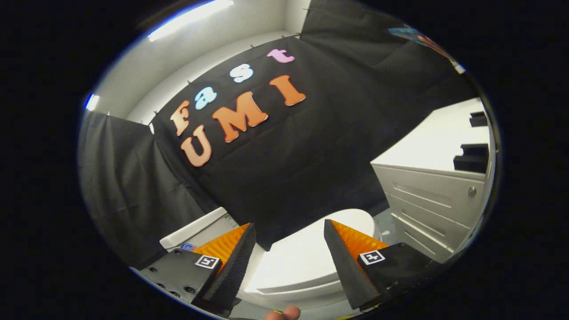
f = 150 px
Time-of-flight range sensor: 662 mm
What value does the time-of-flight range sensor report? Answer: The time-of-flight range sensor reports 662 mm.
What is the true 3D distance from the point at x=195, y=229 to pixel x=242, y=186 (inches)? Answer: About 30.8 inches.
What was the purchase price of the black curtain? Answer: The photo cannot tell.
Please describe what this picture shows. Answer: A fisheye view shows a gripper with two dark and orange jaws facing white furnishings and a black curtain that bears colourful letters spelling "Fast UMI".
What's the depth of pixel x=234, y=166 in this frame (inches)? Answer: About 43.8 inches.
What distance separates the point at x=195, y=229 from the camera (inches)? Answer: About 14.8 inches.
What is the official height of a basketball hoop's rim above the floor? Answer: 10 feet (about 3.05 metres).
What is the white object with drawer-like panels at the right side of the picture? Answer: It appears to be a white cabinet with drawers.
